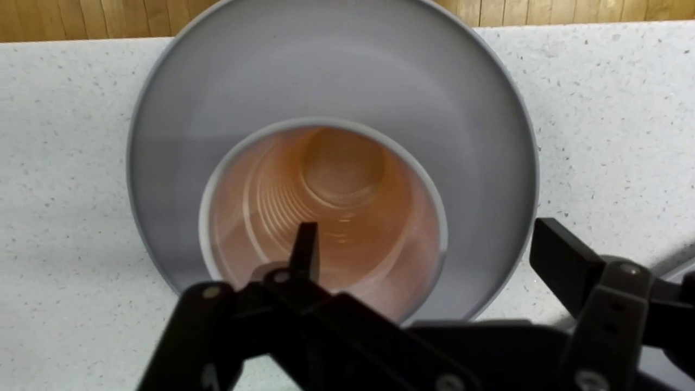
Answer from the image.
Which is the more faraway one, the surface at column 266, row 74 or the surface at column 29, row 267?
Answer: The surface at column 29, row 267.
Quick one: depth of the surface at column 623, row 215?
Answer: 269 mm.
The surface at column 475, row 265 is how far from the camera?
Answer: 276 mm.
Can you estimate how far the surface at column 555, row 66 is from the surface at column 29, row 267?
Answer: 401 mm.
Tell me the distance between the surface at column 428, row 214 and the surface at column 623, row 215.
Answer: 178 mm.
